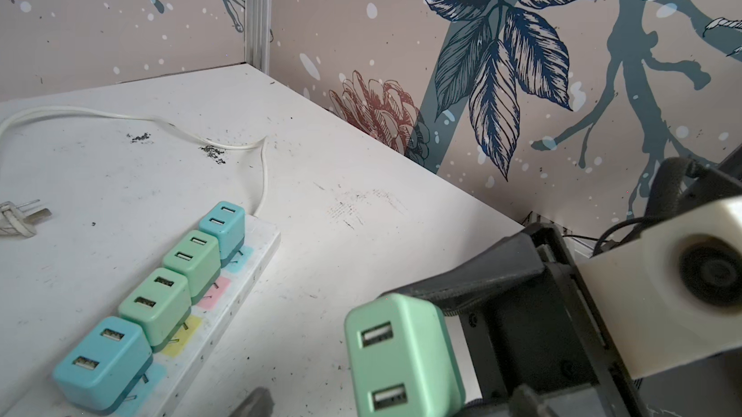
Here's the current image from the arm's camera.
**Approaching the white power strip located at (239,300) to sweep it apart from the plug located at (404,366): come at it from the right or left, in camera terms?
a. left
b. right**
b

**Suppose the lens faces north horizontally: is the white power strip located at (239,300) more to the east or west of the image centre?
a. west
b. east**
a

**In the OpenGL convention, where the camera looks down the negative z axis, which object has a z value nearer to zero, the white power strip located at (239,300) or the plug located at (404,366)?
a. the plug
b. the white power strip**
a

